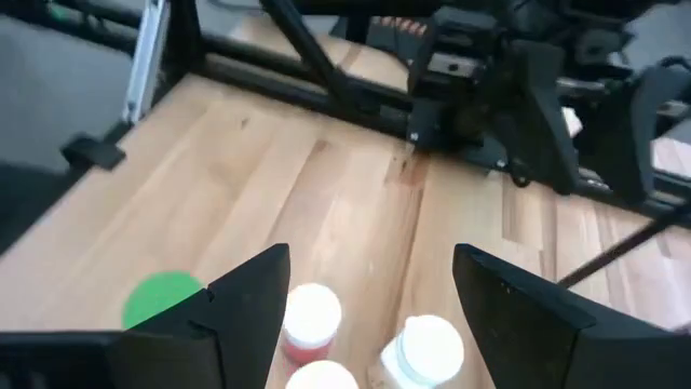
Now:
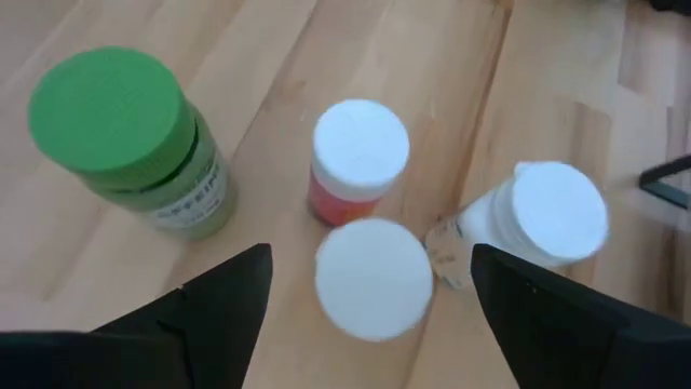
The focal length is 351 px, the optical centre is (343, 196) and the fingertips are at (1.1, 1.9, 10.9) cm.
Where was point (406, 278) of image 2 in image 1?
out of view
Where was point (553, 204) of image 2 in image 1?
[429, 347]
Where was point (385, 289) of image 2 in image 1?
out of view
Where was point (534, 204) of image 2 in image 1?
[418, 348]
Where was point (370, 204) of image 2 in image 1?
[323, 348]
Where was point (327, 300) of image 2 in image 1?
out of view
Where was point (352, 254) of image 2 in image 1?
[309, 388]
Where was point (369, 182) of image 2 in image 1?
[318, 339]
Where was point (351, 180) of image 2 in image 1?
[307, 339]
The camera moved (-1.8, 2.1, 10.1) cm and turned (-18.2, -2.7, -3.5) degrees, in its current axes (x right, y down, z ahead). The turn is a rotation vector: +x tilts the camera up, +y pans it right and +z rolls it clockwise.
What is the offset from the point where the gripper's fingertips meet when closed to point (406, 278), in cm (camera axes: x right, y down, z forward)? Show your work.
Same point in image 1: out of view, so can't triangulate
Depth by eye ≈ 13.1 cm
Right of the camera = (x - centre x) * depth / focal length = (406 - 343) * 13.1 / 351 = 2.4 cm
Down from the camera = (y - centre y) * depth / focal length = (278 - 196) * 13.1 / 351 = 3.1 cm
From the fingertips = (right, down, depth) - fingertips = (2.4, 3.1, 13.1) - (1.1, 1.9, 10.9) = (1.3, 1.2, 2.2) cm
If I closed now, would that point be between the fingertips? no
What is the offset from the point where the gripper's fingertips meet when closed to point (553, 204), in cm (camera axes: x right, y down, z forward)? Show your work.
Same point in image 1: (429, 347)
Lens distortion: small
Corrected for the turn = (429, 347) rotated by (18.2, 2.7, 3.5) degrees = (434, 233)
Parallax in x = 434 - 553 = -119 px
Pixels from centre = 434 - 343 = 91 px
Depth = (focal length * move right - pixels from centre * move ahead) / parallax = (351 * (-1.8) - 91 * 10.1) / (-119) = (-631.8 - 919.1) / (-119) = -1550.9 / (-119) = 13.0 cm
Right of the camera = (x - centre x) * depth / focal length = (553 - 343) * 13.0 / 351 = 7.8 cm
Down from the camera = (y - centre y) * depth / focal length = (204 - 196) * 13.0 / 351 = 0.3 cm
From the fingertips = (right, down, depth) - fingertips = (7.8, 0.3, 13.0) - (1.1, 1.9, 10.9) = (6.7, -1.6, 2.1) cm
If I closed now, would that point be between the fingertips? no
